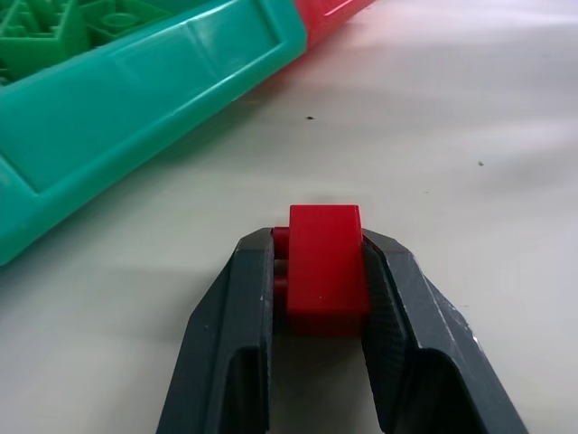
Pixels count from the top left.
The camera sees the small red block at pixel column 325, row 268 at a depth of 0.08m.
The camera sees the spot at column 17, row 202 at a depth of 0.08m.
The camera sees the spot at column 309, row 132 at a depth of 0.15m.
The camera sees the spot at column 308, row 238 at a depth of 0.09m.
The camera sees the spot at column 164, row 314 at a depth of 0.10m.
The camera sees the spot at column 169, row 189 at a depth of 0.12m.
